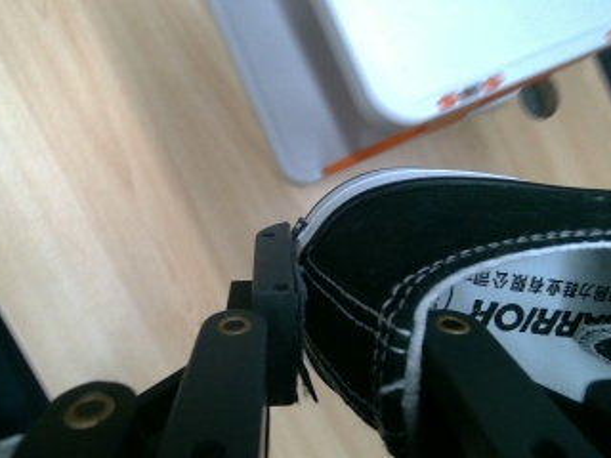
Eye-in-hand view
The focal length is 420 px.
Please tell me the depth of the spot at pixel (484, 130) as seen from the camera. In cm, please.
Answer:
40 cm.
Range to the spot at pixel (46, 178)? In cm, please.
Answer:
30 cm.
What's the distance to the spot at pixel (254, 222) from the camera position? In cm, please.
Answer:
34 cm.
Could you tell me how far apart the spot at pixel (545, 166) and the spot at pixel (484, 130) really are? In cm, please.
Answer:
7 cm.
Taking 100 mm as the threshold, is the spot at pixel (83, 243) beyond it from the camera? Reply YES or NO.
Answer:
YES.
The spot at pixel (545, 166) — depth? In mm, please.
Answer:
406 mm.
